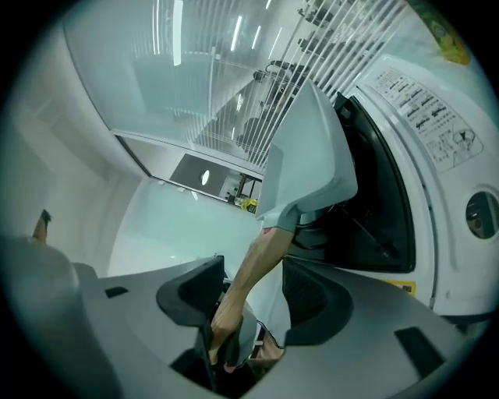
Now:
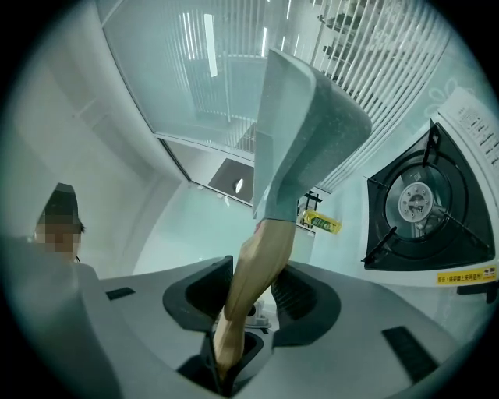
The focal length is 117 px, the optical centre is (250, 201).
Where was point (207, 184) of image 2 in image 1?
[169, 179]
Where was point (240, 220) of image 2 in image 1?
[204, 212]
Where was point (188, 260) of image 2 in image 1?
[157, 258]
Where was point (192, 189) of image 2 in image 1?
[154, 185]
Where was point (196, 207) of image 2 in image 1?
[158, 203]
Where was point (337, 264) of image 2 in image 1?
hidden
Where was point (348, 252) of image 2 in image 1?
hidden
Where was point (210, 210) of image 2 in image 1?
[173, 205]
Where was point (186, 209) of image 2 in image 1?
[149, 206]
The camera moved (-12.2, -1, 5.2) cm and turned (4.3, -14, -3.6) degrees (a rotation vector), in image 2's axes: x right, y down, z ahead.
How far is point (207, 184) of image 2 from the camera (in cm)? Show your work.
In image 1: (169, 179)
Lens distortion: too large to triangulate
Depth ≈ 173.6 cm
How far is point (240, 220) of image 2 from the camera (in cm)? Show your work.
In image 1: (204, 212)
Lens distortion: small
Without the rotation = (204, 212) rotated by (-4.3, 14, 3.6) degrees = (234, 218)
Shift in x = 234 - 240 = -6 px, too small to triangulate
Depth ≈ 157.8 cm
